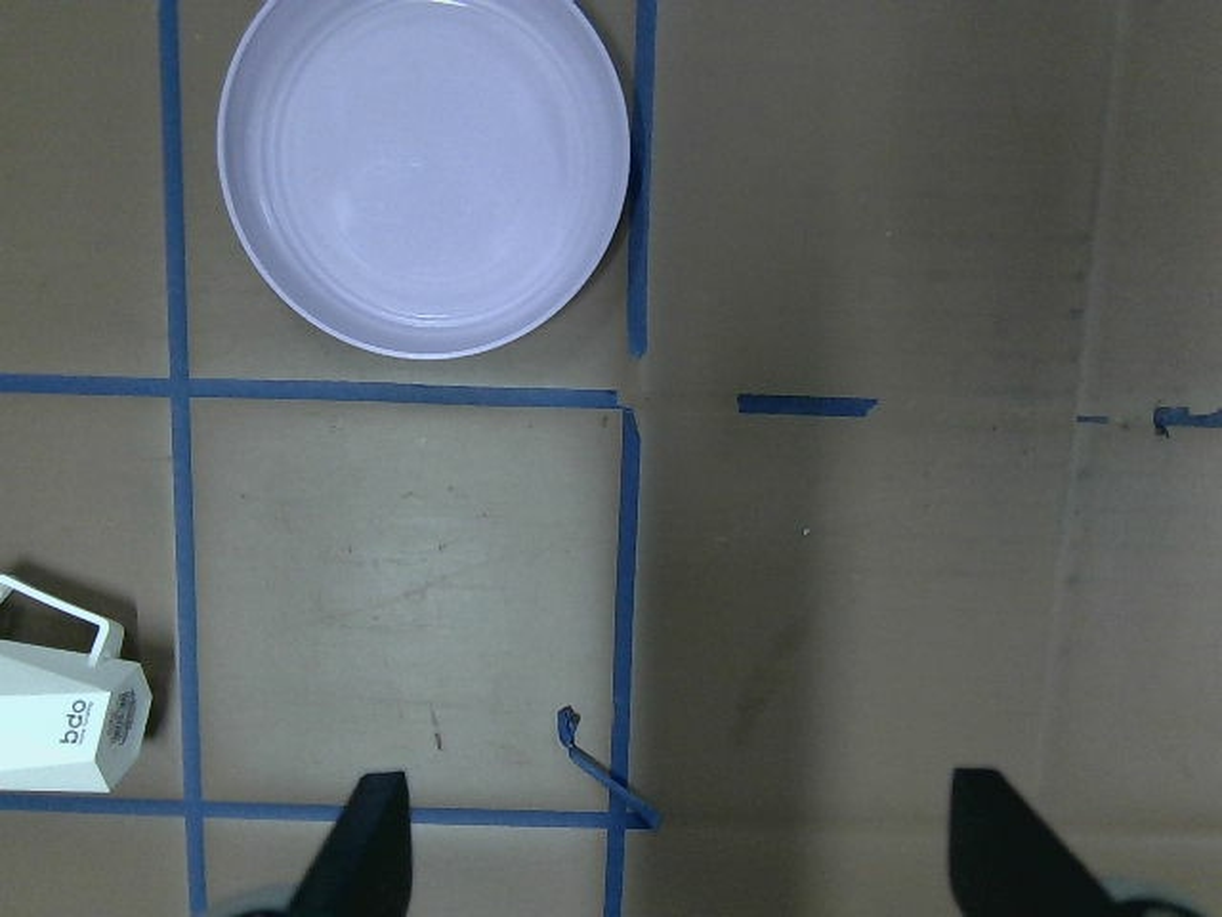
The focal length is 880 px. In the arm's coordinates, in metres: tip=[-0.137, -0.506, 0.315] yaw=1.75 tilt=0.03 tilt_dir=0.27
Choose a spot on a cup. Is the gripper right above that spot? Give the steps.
Cup: at (58, 717)
Spot straight below the gripper: (637, 488)
Error right in the image ≈ -0.285 m
Error up in the image ≈ -0.100 m
Image right, in the arm's axes = (cos(yaw), sin(yaw)) = (cos(1.75), sin(1.75)) = (-0.178, 0.984)
Image up, in the arm's axes = (-sin(yaw), cos(yaw)) = (-0.984, -0.178)
Move = error right * image right + error up * image up = -0.285 * (-0.178, 0.984) + (-0.100) * (-0.984, -0.178) = (0.149, -0.263) m
Goal = tip + move = (-0.137, -0.506) + (0.149, -0.263) = (0.012, -0.769) m
Distance to move = sqrt(0.149^2 + (-0.263)^2) = 0.302 m
Lined up (within 0.02 m)? 0.302 >= 0.02, so no
